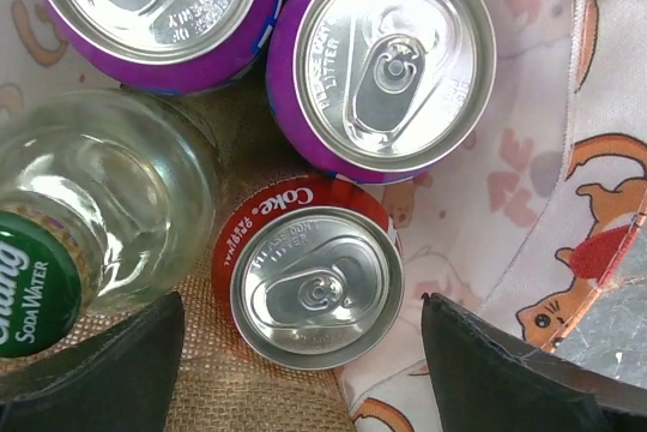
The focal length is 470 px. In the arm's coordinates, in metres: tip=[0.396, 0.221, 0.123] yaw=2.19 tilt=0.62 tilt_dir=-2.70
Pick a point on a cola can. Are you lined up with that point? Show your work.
Cola can: pixel (308, 264)
Going straight down, the gripper lands at: (300, 310)
Error right in the image ≈ 0.001 m
Error up in the image ≈ 0.017 m
Image right, in the arm's axes = (cos(yaw), sin(yaw)) = (cos(2.19), sin(2.19)) = (-0.580, 0.814)
Image up, in the arm's axes = (-sin(yaw), cos(yaw)) = (-0.814, -0.580)
Move = error right × image right + error up × image up = 0.001 × (-0.580, 0.814) + 0.017 × (-0.814, -0.580) = (-0.014, -0.009) m
Target = tip + move = (0.396, 0.221) + (-0.014, -0.009) = (0.382, 0.212) m
Length of the move = √((-0.014)² + (-0.009)²) = 0.017 m
Lined up (within 0.02 m)? 0.017 < 0.02, so yes
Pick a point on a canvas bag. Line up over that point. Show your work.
Canvas bag: pixel (520, 225)
Going straight down, the gripper lands at: (300, 310)
Error right in the image ≈ 0.071 m
Error up in the image ≈ 0.027 m
Image right, in the arm's axes = (cos(yaw), sin(yaw)) = (cos(2.19), sin(2.19)) = (-0.580, 0.814)
Image up, in the arm's axes = (-sin(yaw), cos(yaw)) = (-0.814, -0.580)
Move = error right × image right + error up × image up = 0.071 × (-0.580, 0.814) + 0.027 × (-0.814, -0.580) = (-0.063, 0.042) m
Target = tip + move = (0.396, 0.221) + (-0.063, 0.042) = (0.333, 0.263) m
Length of the move = √((-0.063)² + 0.042²) = 0.076 m
Lined up already (within 0.02 m)? 0.076 ≥ 0.02, so no
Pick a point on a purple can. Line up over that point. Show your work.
Purple can: pixel (167, 30)
Going straight down, the gripper lands at: (300, 310)
Error right in the image ≈ -0.034 m
Error up in the image ≈ 0.080 m
Image right, in the arm's axes = (cos(yaw), sin(yaw)) = (cos(2.19), sin(2.19)) = (-0.580, 0.814)
Image up, in the arm's axes = (-sin(yaw), cos(yaw)) = (-0.814, -0.580)
Move = error right × image right + error up × image up = -0.034 × (-0.580, 0.814) + 0.080 × (-0.814, -0.580) = (-0.045, -0.074) m
Target = tip + move = (0.396, 0.221) + (-0.045, -0.074) = (0.351, 0.147) m
Length of the move = √((-0.045)² + (-0.074)²) = 0.087 m
Lined up already (within 0.02 m)? 0.087 ≥ 0.02, so no
